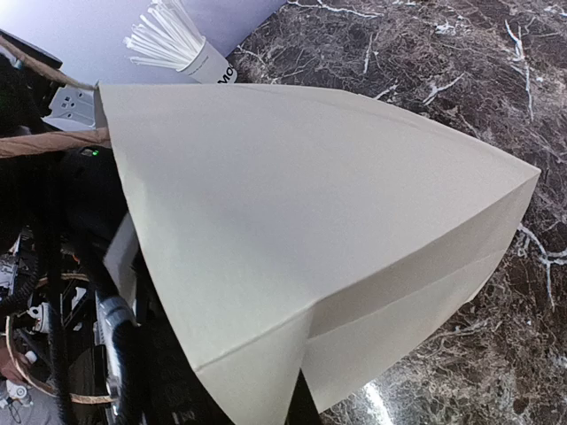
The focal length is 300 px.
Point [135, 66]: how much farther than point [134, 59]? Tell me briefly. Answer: Point [135, 66] sits deeper in the scene than point [134, 59], by 11.5 cm.
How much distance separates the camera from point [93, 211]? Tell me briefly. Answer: From where the picture was taken, point [93, 211] is about 11.3 cm away.
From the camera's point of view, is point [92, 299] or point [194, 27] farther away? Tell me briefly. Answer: Looking at point [194, 27] and point [92, 299], the one further back is point [92, 299].
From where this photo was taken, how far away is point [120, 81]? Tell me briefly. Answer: The distance between the lens and point [120, 81] is 63.8 cm.
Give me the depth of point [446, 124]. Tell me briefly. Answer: Seen from the camera, point [446, 124] lies at a depth of 30.3 cm.
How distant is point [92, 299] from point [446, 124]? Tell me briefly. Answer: The actual distance between point [446, 124] and point [92, 299] is close to 88.1 cm.
